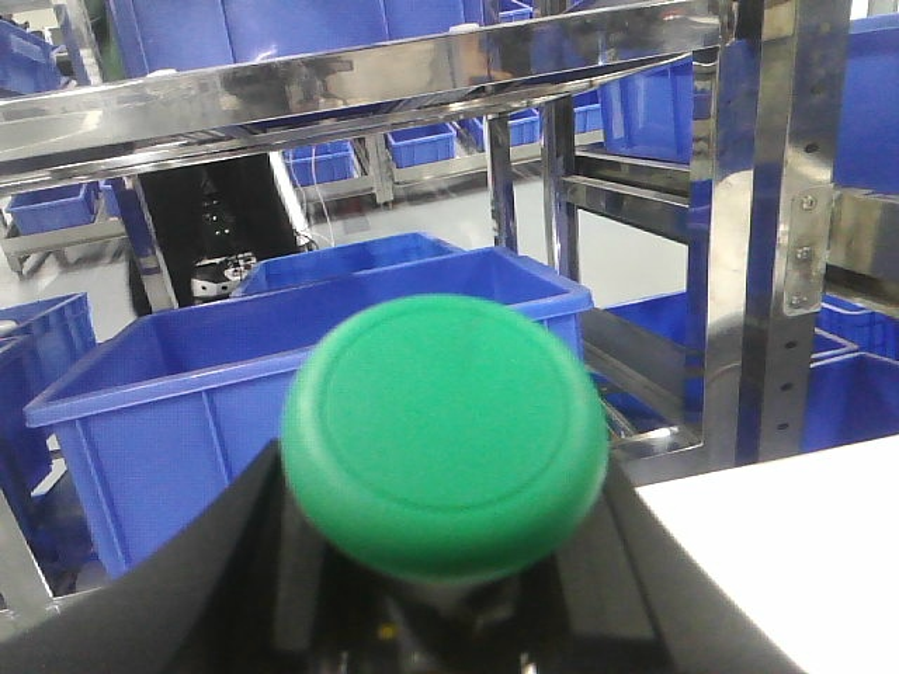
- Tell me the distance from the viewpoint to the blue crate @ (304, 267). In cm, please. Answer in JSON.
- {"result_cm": 127.6}
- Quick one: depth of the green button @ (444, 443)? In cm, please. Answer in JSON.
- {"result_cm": 7.9}
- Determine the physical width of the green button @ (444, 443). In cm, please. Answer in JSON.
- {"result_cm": 3.8}
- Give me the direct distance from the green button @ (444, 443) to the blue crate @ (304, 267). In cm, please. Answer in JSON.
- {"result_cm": 122.3}
